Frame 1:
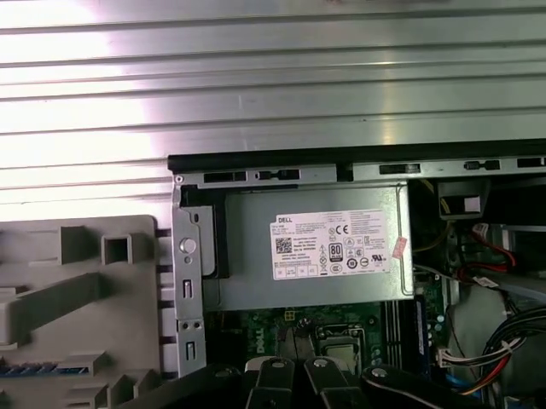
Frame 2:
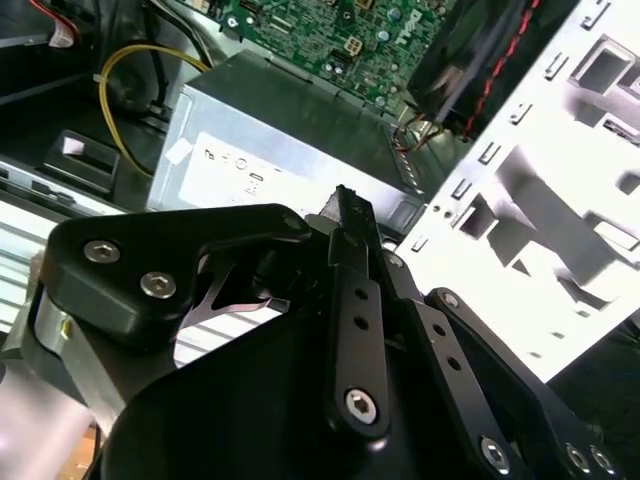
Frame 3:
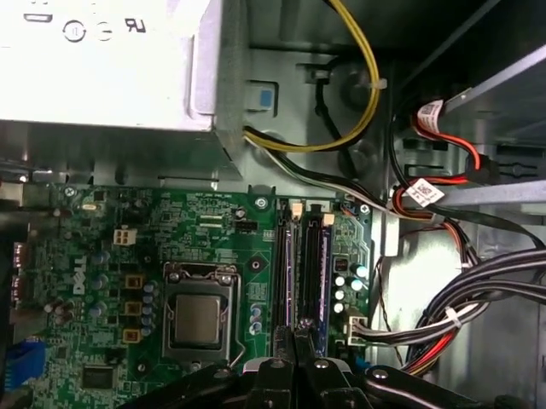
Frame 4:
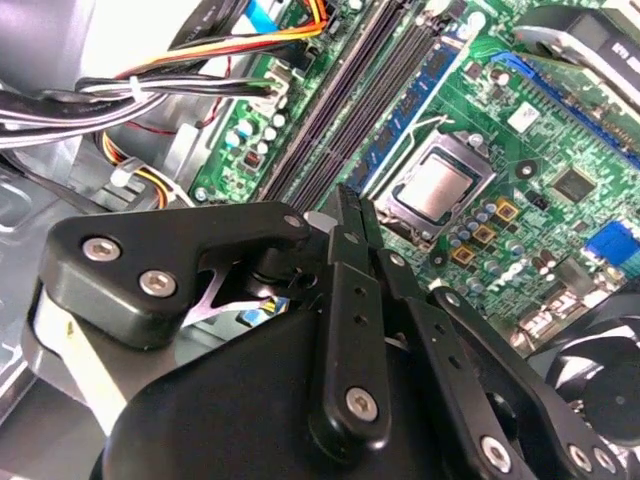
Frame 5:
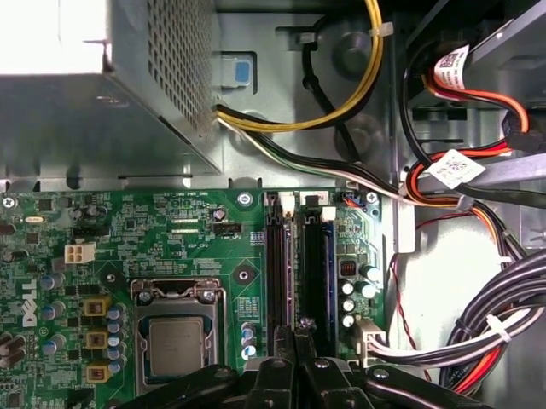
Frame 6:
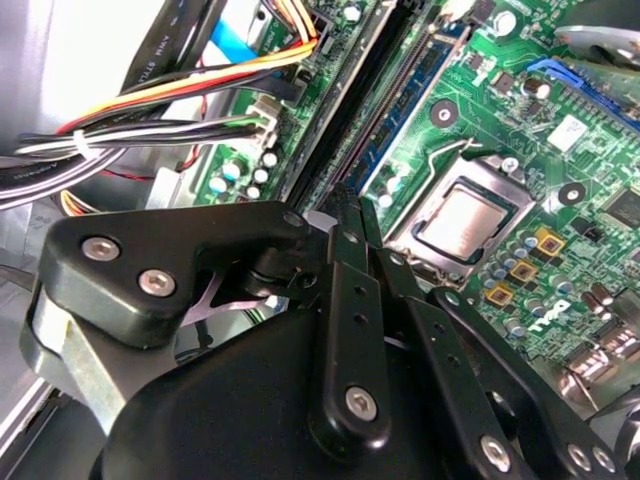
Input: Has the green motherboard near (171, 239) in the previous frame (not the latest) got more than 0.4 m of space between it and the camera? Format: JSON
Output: {"estimate": false}
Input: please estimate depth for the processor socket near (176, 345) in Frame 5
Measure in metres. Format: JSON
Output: {"estimate_m": 0.186}
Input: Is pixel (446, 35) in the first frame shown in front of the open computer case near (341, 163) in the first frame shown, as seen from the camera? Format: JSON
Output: {"estimate": false}
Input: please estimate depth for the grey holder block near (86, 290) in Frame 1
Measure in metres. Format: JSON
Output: {"estimate_m": 0.345}
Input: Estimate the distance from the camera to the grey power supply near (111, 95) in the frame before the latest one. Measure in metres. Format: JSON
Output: {"estimate_m": 0.061}
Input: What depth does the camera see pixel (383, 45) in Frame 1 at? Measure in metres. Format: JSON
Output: {"estimate_m": 0.389}
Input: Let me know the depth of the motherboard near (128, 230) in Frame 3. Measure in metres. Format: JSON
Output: {"estimate_m": 0.229}
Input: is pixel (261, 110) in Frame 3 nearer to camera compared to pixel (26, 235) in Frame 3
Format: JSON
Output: {"estimate": false}
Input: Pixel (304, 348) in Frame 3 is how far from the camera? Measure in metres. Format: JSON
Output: {"estimate_m": 0.128}
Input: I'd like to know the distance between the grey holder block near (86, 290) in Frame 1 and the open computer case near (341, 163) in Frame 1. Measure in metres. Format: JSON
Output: {"estimate_m": 0.291}
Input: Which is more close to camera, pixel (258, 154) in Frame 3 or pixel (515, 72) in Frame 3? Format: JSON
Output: {"estimate": "pixel (515, 72) in Frame 3"}
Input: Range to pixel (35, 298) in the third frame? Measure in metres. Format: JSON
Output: {"estimate_m": 0.231}
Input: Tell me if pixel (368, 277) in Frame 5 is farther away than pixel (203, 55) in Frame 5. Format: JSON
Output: {"estimate": true}
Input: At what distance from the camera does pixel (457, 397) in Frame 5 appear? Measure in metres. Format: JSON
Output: {"estimate_m": 0.085}
